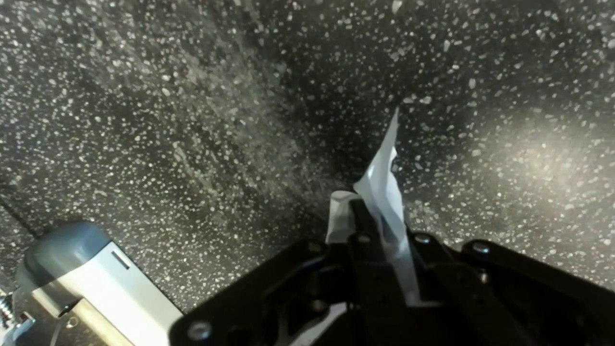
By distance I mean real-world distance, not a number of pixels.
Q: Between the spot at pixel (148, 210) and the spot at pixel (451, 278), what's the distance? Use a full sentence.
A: As the crow flies, the spot at pixel (148, 210) to the spot at pixel (451, 278) is 0.178 m.
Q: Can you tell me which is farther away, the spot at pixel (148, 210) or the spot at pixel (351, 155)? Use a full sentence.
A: Comparing the spot at pixel (351, 155) and the spot at pixel (148, 210), the more distant object is the spot at pixel (148, 210).
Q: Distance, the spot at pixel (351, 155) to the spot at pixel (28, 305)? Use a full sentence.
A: In the real scene, the spot at pixel (351, 155) and the spot at pixel (28, 305) are separated by 0.202 m, point to point.
